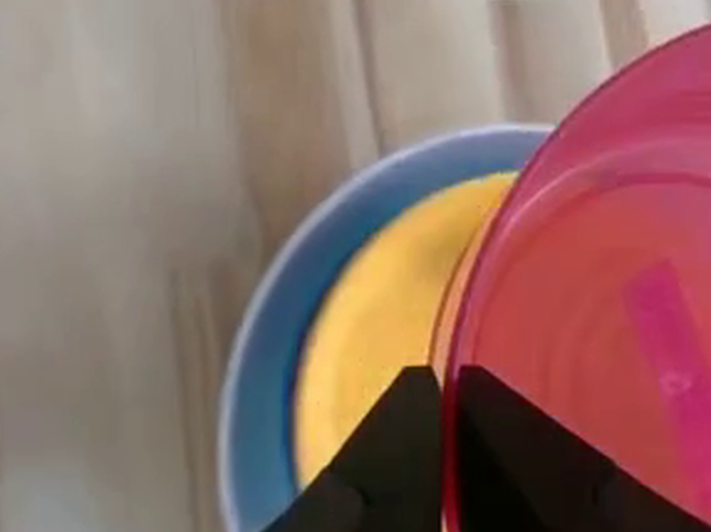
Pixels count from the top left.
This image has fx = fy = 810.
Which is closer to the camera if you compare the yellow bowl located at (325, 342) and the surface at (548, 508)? Closer: the surface at (548, 508)
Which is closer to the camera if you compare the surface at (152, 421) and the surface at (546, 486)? Closer: the surface at (546, 486)
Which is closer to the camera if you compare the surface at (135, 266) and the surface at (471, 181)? Closer: the surface at (471, 181)
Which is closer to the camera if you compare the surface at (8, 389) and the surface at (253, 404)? Closer: the surface at (253, 404)
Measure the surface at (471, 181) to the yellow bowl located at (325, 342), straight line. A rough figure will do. My estimate is 56 mm.
